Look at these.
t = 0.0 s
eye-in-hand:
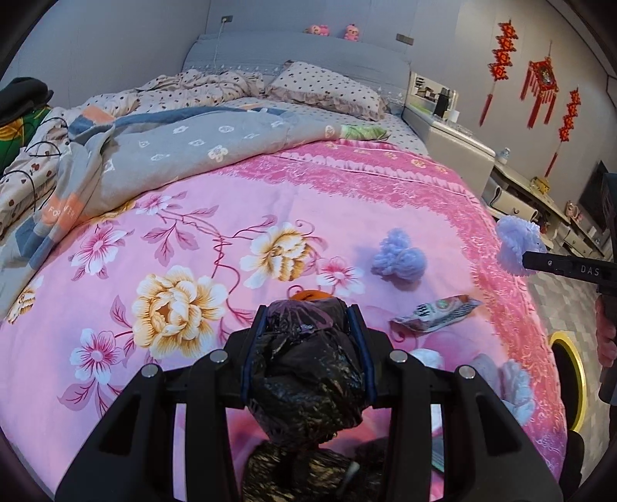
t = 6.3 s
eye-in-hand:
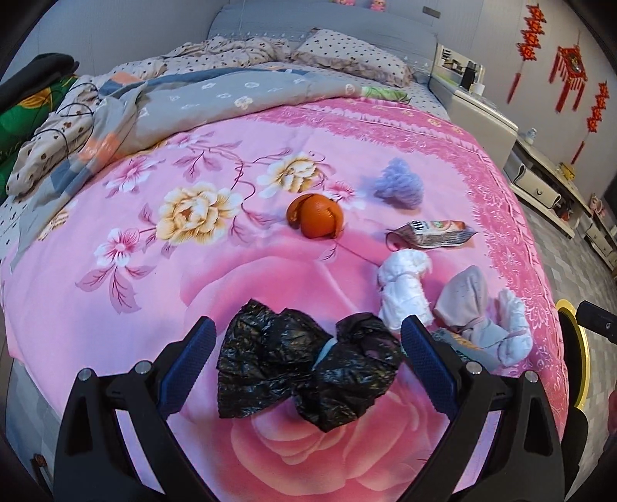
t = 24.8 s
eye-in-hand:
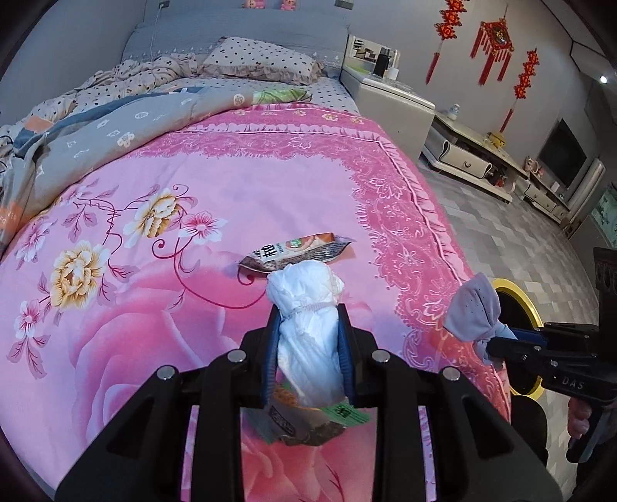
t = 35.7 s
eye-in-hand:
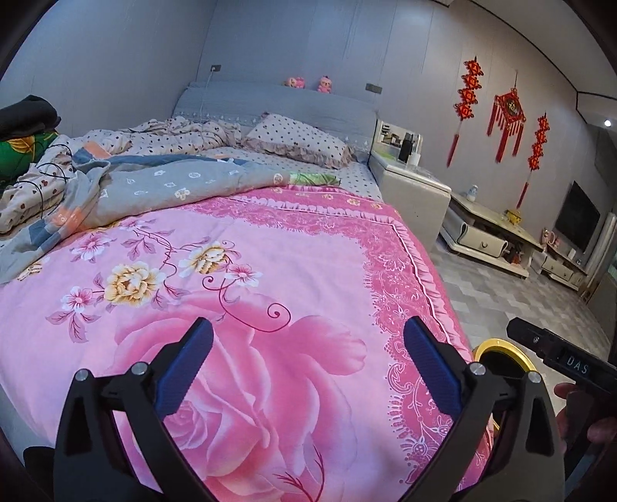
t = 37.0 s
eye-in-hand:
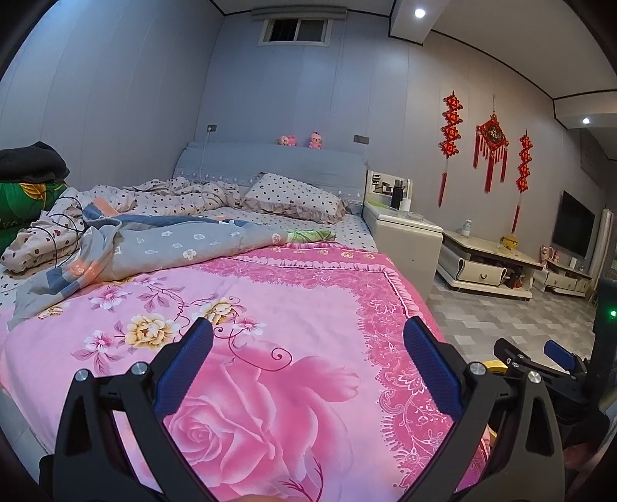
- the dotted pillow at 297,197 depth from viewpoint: 1799 millimetres
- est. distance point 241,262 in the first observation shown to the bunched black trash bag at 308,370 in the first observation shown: 215 millimetres
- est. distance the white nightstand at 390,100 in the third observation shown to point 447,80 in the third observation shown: 1558 millimetres
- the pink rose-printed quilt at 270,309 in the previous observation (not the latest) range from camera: 333 millimetres
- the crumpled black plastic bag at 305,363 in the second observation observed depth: 136 millimetres
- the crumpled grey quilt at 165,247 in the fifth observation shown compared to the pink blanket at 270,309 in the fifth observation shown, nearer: the pink blanket
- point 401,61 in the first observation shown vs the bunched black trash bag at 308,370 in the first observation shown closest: the bunched black trash bag at 308,370 in the first observation shown
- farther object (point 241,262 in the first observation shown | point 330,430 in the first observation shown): point 241,262 in the first observation shown
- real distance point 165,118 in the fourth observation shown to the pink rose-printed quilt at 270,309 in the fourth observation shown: 2479 millimetres
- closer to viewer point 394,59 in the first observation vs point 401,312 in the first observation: point 401,312 in the first observation
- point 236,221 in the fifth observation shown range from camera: 1086 millimetres
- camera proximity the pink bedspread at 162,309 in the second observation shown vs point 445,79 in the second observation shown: the pink bedspread at 162,309 in the second observation shown
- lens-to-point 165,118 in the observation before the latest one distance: 1800 millimetres
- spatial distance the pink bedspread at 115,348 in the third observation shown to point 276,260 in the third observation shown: 189 millimetres
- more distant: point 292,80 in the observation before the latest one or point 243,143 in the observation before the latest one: point 292,80 in the observation before the latest one
